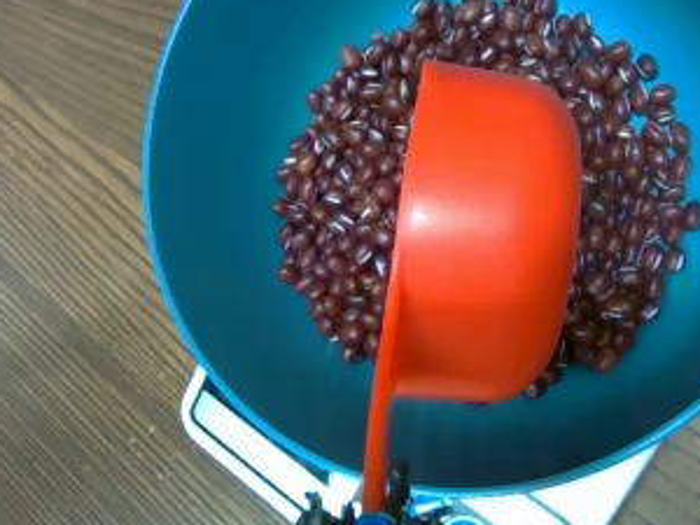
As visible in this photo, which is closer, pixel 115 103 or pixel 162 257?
pixel 162 257

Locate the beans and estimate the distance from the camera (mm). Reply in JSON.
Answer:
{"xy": [332, 164], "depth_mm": 236}

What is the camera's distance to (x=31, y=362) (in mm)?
352

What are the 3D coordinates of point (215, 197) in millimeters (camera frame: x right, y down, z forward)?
(-39, -19, 225)

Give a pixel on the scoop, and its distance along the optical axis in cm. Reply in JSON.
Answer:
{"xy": [481, 234], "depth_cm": 13.1}

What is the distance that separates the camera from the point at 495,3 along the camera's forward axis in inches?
9.26

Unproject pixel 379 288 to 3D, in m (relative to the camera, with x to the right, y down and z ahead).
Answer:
(0.009, 0.007, 0.219)

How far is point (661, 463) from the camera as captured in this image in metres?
0.237

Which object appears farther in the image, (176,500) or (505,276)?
(176,500)

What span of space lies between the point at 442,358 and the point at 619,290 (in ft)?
0.290

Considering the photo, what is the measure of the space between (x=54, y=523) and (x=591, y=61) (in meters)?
0.289

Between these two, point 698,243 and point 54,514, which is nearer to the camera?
point 698,243

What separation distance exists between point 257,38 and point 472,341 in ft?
0.430

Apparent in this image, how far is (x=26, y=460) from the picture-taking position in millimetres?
346

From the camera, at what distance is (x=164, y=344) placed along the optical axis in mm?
323

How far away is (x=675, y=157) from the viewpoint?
0.207 m

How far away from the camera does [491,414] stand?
21.0cm

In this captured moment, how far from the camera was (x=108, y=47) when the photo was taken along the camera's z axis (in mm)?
358
